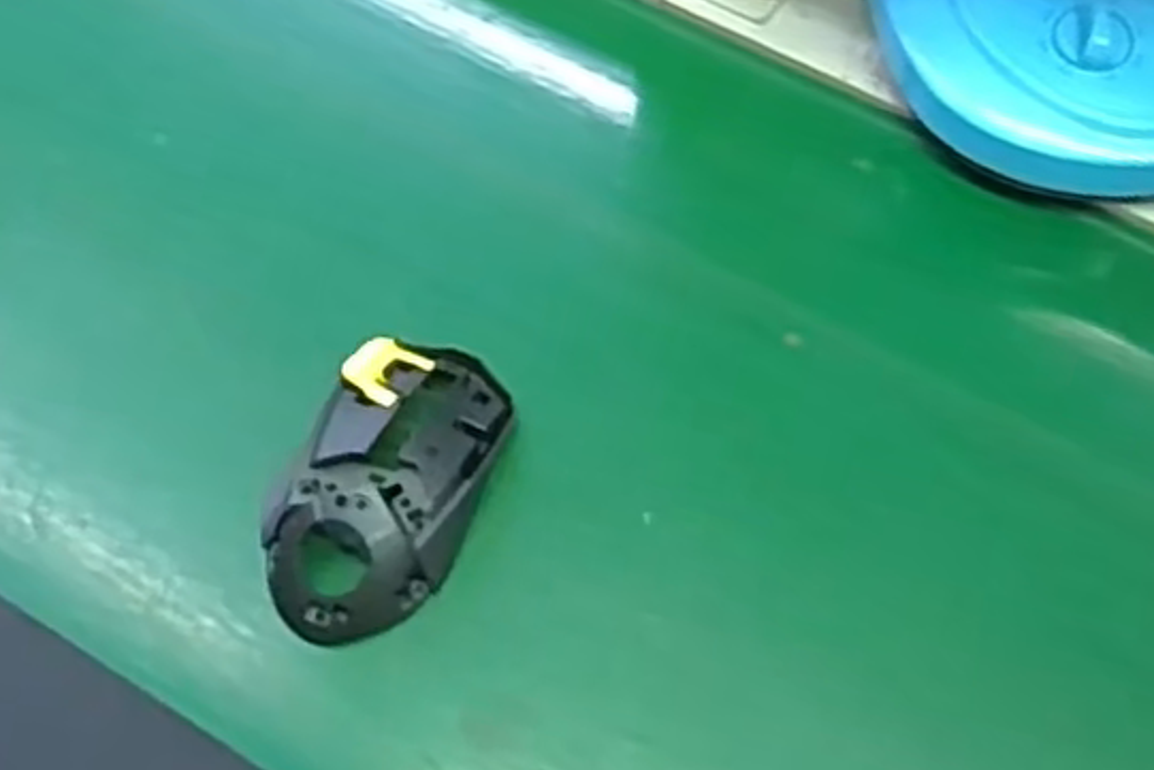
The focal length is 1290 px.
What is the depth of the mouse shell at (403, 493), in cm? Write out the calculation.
Edge pixels: (456, 349), (309, 644)
Actual size ≈ 11.9 cm
Size in pixels = sqrt((456 - 309)^2 + (644 - 349)^2) = 330 px
Depth = focal length * actual size / size in pixels = 1290 * 11.9 / 330 = 46.5 cm
